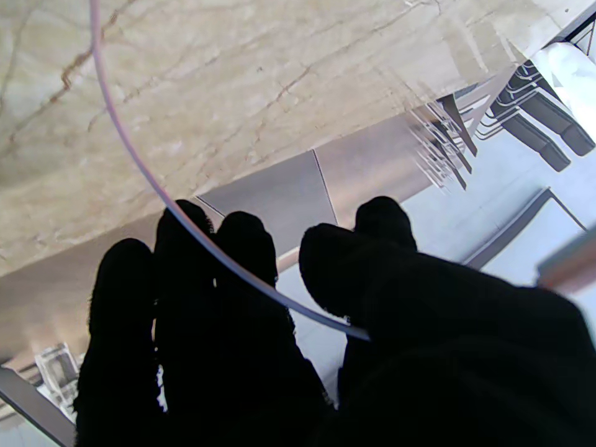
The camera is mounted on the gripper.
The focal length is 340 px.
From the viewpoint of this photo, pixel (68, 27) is 15.4 centimetres away.
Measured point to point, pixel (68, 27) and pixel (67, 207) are 16.8 centimetres apart.
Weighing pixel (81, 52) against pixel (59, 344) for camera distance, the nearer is pixel (81, 52).
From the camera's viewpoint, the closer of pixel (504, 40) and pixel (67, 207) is pixel (67, 207).
